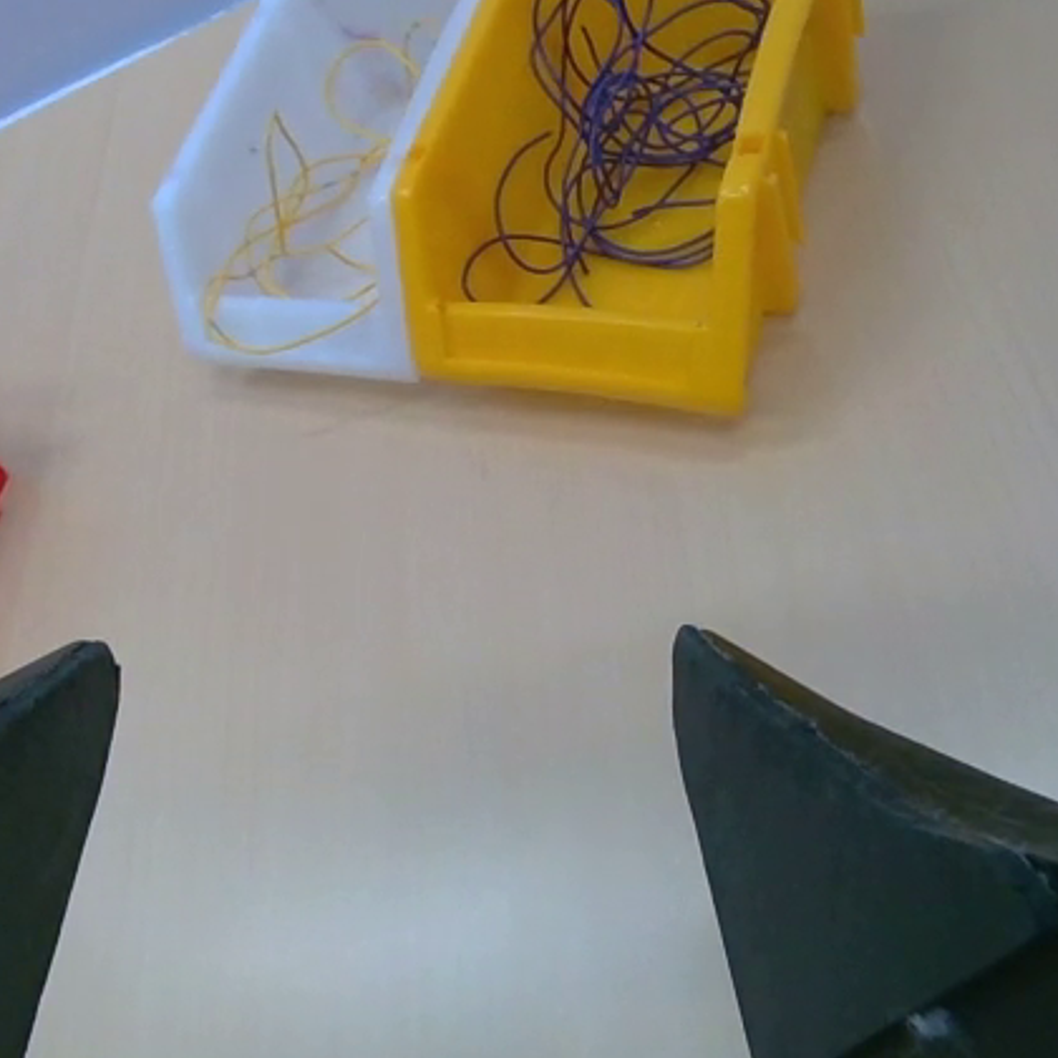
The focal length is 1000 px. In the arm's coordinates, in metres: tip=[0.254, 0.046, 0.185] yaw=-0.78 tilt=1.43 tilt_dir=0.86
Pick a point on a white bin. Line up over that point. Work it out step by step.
White bin: pixel (351, 18)
Going straight down, the gripper lands at: (678, 870)
Error right in the picture ≈ -0.077 m
Error up in the picture ≈ 0.358 m
Picture right, in the arm's axes = (cos(yaw), sin(yaw)) = (cos(-0.78), sin(-0.78)) = (0.711, -0.703)
Picture up, in the arm's axes = (-sin(yaw), cos(yaw)) = (0.703, 0.711)
Move = error right × picture right + error up × picture up = -0.077 × (0.711, -0.703) + 0.358 × (0.703, 0.711) = (0.197, 0.309) m
Goal = tip + move = (0.254, 0.046) + (0.197, 0.309) = (0.451, 0.355) m
Length of the move = √(0.197² + 0.309²) = 0.366 m
Lined up already (within 0.02 m)? 0.366 ≥ 0.02, so no
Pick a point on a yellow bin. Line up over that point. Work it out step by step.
Yellow bin: pixel (658, 333)
Going straight down, the gripper lands at: (678, 870)
Error right in the picture ≈ 0.029 m (measured in the arm's xy plane; from this camera angle, the point appears left of the landing spot)
Error up in the picture ≈ 0.141 m
Picture right, in the arm's axes = (cos(yaw), sin(yaw)) = (cos(-0.78), sin(-0.78)) = (0.711, -0.703)
Picture up, in the arm's axes = (-sin(yaw), cos(yaw)) = (0.703, 0.711)
Move = error right × picture right + error up × picture up = 0.029 × (0.711, -0.703) + 0.141 × (0.703, 0.711) = (0.120, 0.080) m
Goal = tip + move = (0.254, 0.046) + (0.120, 0.080) = (0.374, 0.126) m
Length of the move = √(0.120² + 0.080²) = 0.144 m
Lined up already (within 0.02 m)? 0.144 ≥ 0.02, so no
